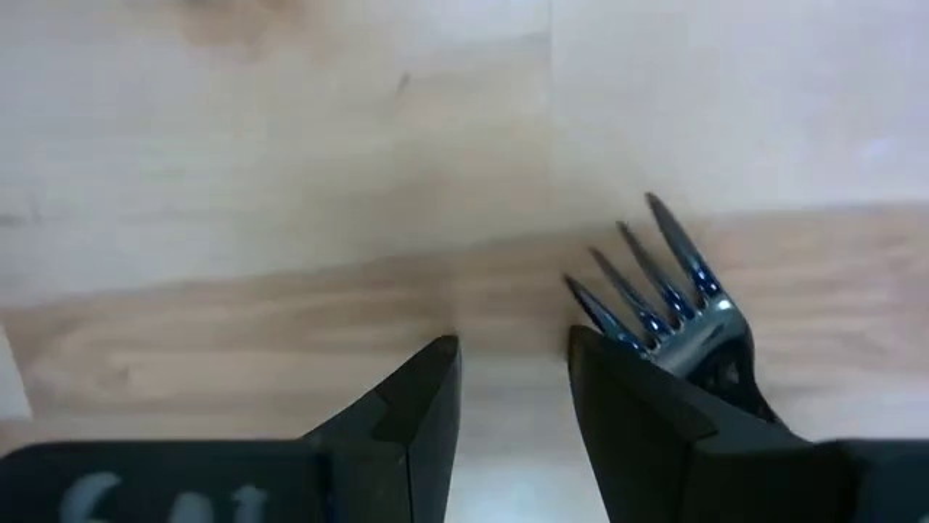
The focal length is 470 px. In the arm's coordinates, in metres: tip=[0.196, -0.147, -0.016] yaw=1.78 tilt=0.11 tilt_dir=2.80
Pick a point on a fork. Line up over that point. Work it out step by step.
Fork: pixel (694, 342)
Where the gripper would land: (511, 346)
Offset right in the image ≈ 0.038 m
Offset up in the image ≈ 0.003 m
Image right, in the arm's axes = (cos(yaw), sin(yaw)) = (cos(1.78), sin(1.78)) = (-0.208, 0.978)
Image up, in the arm's axes = (-sin(yaw), cos(yaw)) = (-0.978, -0.208)
Move = offset right × image right + offset up × image up = 0.038 × (-0.208, 0.978) + 0.003 × (-0.978, -0.208) = (-0.011, 0.037) m
Goal = tip + move = (0.196, -0.147) + (-0.011, 0.037) = (0.185, -0.110) m
Distance to move = √((-0.011)² + 0.037²) = 0.039 m
Lined up to begin with (within 0.02 m)? 0.039 ≥ 0.02, so no
